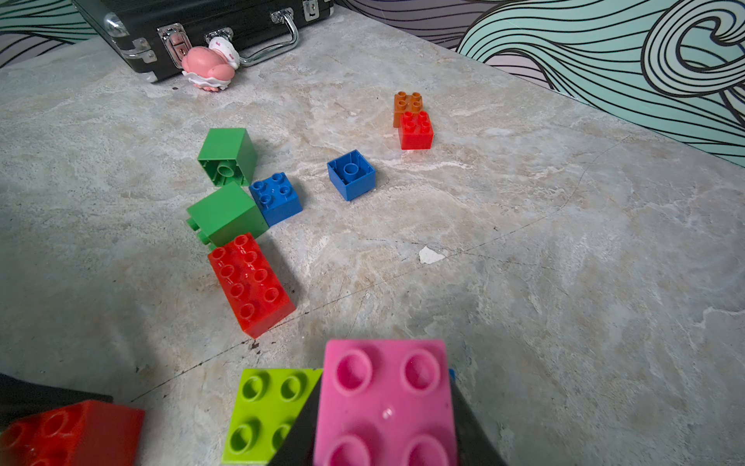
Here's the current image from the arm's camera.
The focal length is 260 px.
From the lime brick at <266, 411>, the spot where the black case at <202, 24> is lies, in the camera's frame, 0.174 meters to the left, 0.311 meters up and 0.217 meters forward.
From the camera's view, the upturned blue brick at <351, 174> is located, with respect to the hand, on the left.
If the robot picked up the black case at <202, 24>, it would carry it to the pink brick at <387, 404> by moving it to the right in the frame.
